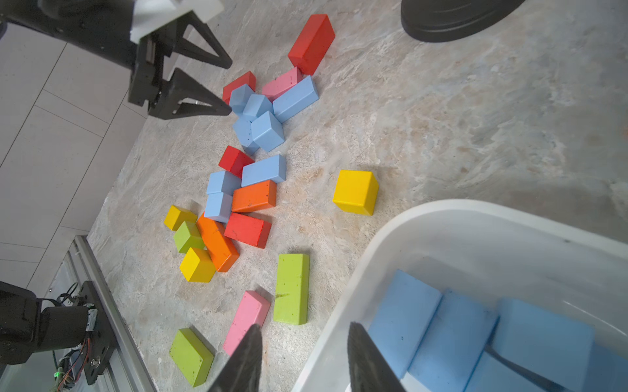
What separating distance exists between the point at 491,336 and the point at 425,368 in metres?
0.04

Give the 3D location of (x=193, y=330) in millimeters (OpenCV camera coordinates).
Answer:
(-145, 149, 287)

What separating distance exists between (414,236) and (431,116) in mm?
120

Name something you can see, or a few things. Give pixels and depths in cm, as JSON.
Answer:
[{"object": "white tray", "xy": [441, 217], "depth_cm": 13.1}]

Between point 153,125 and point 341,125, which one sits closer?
point 341,125

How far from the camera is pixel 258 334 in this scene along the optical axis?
83 mm

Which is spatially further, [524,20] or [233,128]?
[233,128]

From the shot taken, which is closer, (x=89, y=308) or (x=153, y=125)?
(x=89, y=308)

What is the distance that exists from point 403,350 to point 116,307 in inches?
19.89

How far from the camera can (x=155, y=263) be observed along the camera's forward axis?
377 mm

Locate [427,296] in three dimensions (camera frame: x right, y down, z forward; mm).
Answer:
(80, 54, 143)

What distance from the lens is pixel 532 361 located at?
0.370ft

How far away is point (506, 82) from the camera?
0.18m

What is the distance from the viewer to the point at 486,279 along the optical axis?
0.500ft

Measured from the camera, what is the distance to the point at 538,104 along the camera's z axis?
16.8 cm

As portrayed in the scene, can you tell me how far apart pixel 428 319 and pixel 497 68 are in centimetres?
20.5

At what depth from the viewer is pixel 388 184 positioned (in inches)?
8.25

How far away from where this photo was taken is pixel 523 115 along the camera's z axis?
0.561 ft
